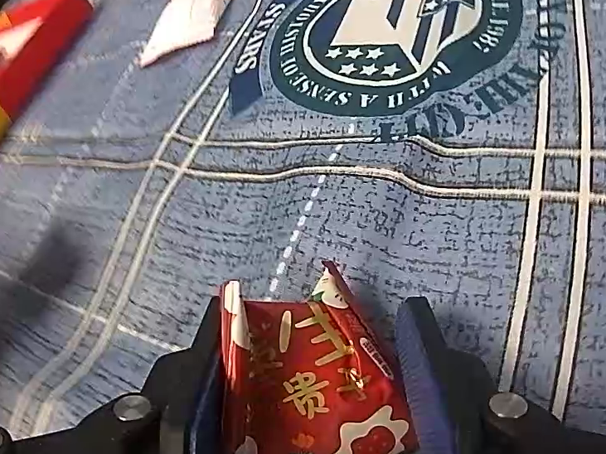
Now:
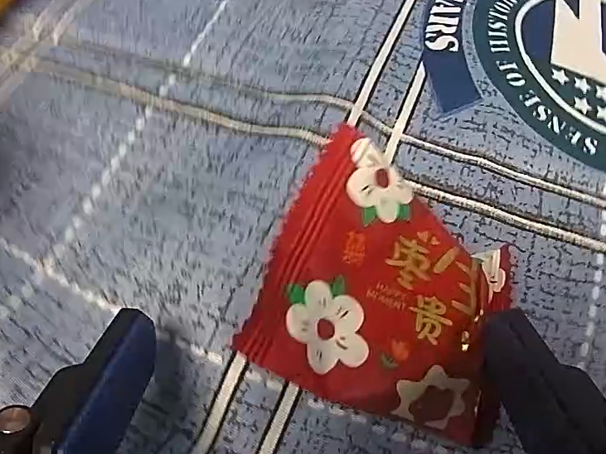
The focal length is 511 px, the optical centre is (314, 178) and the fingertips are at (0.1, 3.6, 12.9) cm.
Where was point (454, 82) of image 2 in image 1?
[247, 91]
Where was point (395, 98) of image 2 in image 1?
[201, 119]
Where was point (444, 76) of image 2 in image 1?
[241, 90]
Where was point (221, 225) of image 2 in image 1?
[95, 234]
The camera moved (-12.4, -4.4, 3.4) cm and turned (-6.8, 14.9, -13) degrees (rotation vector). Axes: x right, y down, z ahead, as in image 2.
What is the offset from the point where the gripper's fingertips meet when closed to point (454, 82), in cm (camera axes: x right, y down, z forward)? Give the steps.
In image 1: (247, 91)
Lens distortion: small
Corrected for the turn = (247, 91) rotated by (6.8, -14.9, 13) degrees = (132, -11)
Shift in x = 132 - 454 = -322 px
Pixels from centre = 132 - 314 = -182 px
Depth = (focal length × move right - pixels from centre × move ahead) / shift = (511 × (-12.4) - (-182) × 3.4) / (-322) = (-6336.4 - (-618.8)) / (-322) = -5717.6 / (-322) = 17.8 cm
Right of the camera ≈ 5.1 cm
Down from the camera ≈ -3.5 cm
From the fingertips = (right, down, depth) - fingertips = (5.1, -3.5, 17.8) - (0.1, 3.6, 12.9) = (5.0, -7.1, 4.9) cm
Is that point where the fingertips would close? no
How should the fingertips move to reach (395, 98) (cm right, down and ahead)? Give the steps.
In image 1: (201, 119)
Lens distortion: small
Corrected for the turn = (201, 119) rotated by (6.8, -14.9, 13) degrees = (72, 4)
Shift in x = 72 - 395 = -323 px
Pixels from centre = 72 - 314 = -242 px
Depth = (focal length × move right - pixels from centre × move ahead) / shift = (511 × (-12.4) - (-242) × 3.4) / (-323) = (-6336.4 - (-822.8)) / (-323) = -5513.6 / (-323) = 17.1 cm
Right of the camera = (x - centre x) × depth / focal length = (395 - 314) × 17.1 / 511 = 2.7 cm
Down from the camera = (y - centre y) × depth / focal length = (98 - 178) × 17.1 / 511 = -2.7 cm
From the fingertips = (right, down, depth) - fingertips = (2.7, -2.7, 17.1) - (0.1, 3.6, 12.9) = (2.6, -6.3, 4.2) cm
Is that point where the fingertips would close? no
